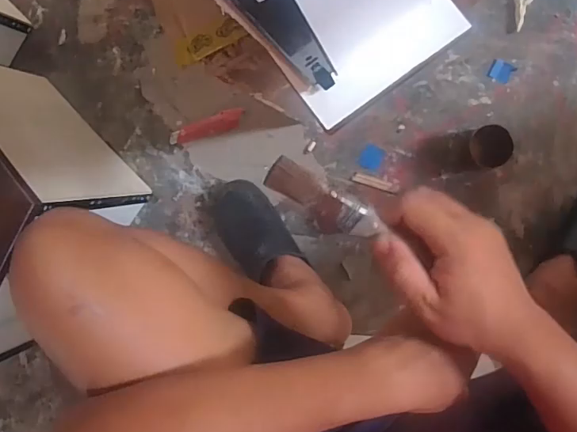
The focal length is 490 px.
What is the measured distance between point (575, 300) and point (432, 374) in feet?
1.117

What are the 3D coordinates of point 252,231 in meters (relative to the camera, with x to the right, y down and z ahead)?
(-0.058, 0.026, 0.798)

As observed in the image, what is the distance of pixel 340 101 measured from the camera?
1.076ft

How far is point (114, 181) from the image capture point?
0.767m

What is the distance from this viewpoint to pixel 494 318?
0.313 metres

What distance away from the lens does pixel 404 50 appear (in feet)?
1.030

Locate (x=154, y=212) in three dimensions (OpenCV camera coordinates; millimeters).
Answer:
(-251, -4, 889)

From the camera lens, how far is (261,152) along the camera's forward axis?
2.732ft

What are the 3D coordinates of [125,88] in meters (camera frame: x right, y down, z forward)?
(-0.320, -0.239, 0.885)

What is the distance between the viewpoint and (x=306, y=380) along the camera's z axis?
1.107 ft

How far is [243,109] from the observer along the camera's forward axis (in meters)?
0.818

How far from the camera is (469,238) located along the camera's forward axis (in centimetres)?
31.8

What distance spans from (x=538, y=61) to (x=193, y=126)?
2.012 feet

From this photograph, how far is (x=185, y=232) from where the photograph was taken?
0.883 m
